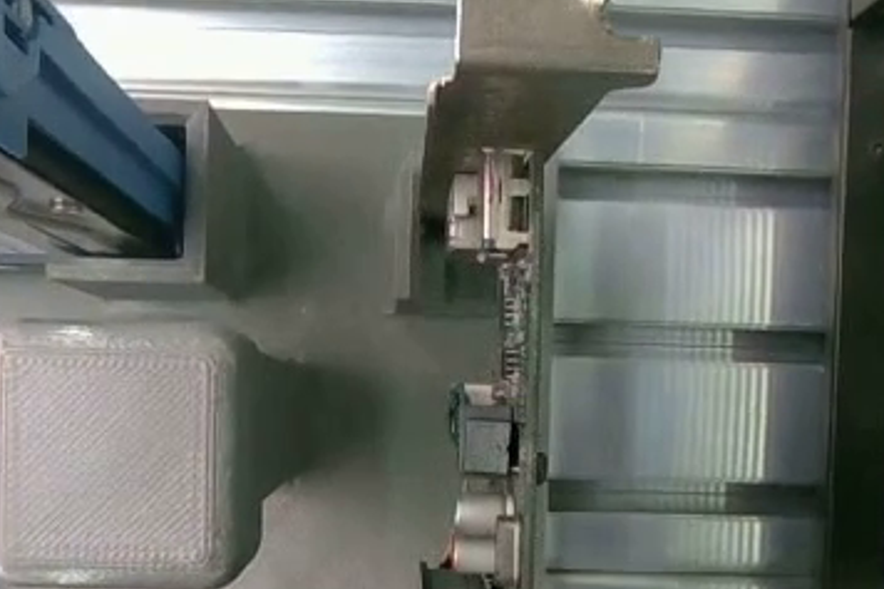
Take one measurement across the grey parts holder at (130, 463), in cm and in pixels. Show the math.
True size ≈ 2.8 cm
Edges: (132, 324), (132, 587)
Size in the image = 587 − 324 = 263 px
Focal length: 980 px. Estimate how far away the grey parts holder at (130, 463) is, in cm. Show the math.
Distance = focal length × true size ÷ size in the image = 980 × 2.8 ÷ 263 = 10.4 cm
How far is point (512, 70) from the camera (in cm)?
10.6
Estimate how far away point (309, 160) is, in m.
0.240
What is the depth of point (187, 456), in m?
0.102
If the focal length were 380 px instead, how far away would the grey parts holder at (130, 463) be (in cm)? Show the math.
Distance = focal length × true size ÷ size in the image = 380 × 2.8 ÷ 263 = 4.0 cm
